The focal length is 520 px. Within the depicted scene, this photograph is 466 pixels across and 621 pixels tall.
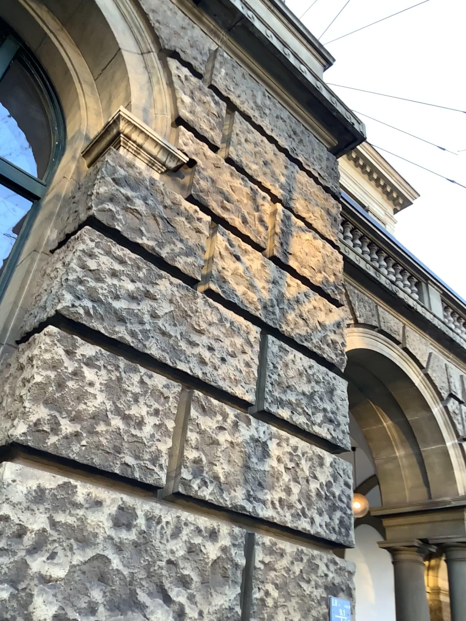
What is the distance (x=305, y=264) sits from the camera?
3373 millimetres

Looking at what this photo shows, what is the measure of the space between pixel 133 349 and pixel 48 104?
1941 millimetres

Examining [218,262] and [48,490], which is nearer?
[48,490]

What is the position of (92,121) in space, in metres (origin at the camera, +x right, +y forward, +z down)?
(-0.82, 3.01, -1.07)

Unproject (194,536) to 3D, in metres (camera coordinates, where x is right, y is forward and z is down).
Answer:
(-0.15, 2.01, 0.90)

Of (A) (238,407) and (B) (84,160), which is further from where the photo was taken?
(B) (84,160)

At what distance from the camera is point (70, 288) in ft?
6.86

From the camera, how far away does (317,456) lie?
2.73 m

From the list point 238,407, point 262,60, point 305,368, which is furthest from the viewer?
point 262,60

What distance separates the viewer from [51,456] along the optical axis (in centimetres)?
178

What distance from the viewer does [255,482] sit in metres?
2.36

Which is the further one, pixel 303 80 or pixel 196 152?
pixel 303 80

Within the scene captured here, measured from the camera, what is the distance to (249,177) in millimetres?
3301

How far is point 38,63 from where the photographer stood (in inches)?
125

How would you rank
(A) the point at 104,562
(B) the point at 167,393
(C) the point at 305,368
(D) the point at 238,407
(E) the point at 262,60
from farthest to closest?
(E) the point at 262,60
(C) the point at 305,368
(D) the point at 238,407
(B) the point at 167,393
(A) the point at 104,562

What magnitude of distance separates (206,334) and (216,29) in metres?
2.43

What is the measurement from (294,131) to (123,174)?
1930 millimetres

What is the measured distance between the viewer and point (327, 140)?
4332mm

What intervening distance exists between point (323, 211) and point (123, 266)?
2.01 meters

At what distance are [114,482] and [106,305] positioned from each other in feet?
2.29

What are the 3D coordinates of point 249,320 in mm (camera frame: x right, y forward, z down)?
(96, 2766, 86)

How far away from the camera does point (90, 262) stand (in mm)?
2170

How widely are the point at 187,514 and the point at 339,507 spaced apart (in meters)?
1.03
